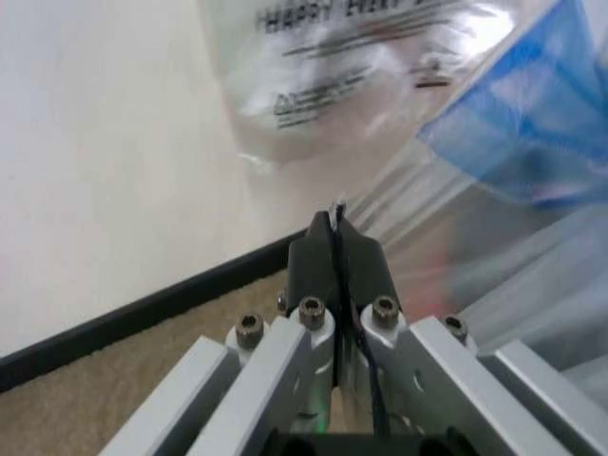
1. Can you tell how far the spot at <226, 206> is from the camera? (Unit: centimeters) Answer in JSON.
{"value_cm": 44.8}
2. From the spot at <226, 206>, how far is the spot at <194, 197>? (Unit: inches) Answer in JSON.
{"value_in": 1.9}
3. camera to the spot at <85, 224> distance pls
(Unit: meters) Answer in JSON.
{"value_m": 0.386}
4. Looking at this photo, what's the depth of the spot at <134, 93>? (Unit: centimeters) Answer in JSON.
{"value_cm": 33.2}
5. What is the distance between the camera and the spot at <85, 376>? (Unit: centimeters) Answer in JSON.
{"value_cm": 47.4}
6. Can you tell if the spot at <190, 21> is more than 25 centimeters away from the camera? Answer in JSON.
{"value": true}
